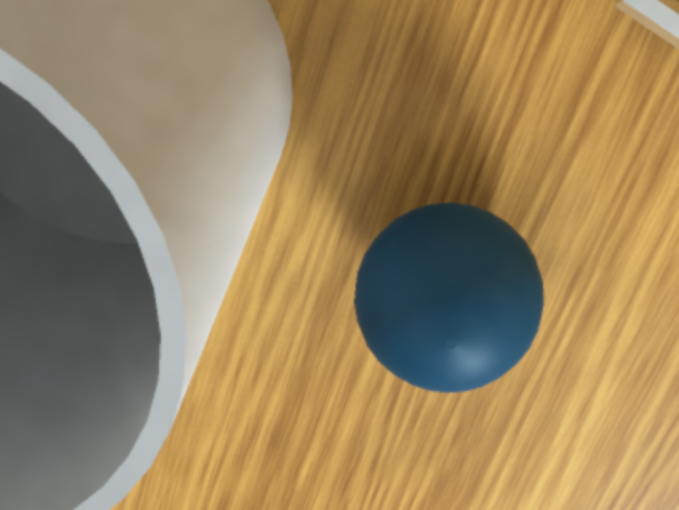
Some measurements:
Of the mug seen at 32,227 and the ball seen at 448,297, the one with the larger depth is the mug.
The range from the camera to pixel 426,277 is 7 inches.
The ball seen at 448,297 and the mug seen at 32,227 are 4 inches apart.
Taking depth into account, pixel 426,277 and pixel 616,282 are 2 inches apart.
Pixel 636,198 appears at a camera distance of 8 inches.
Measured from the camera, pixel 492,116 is 8 inches away.
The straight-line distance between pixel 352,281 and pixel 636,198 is 3 inches.
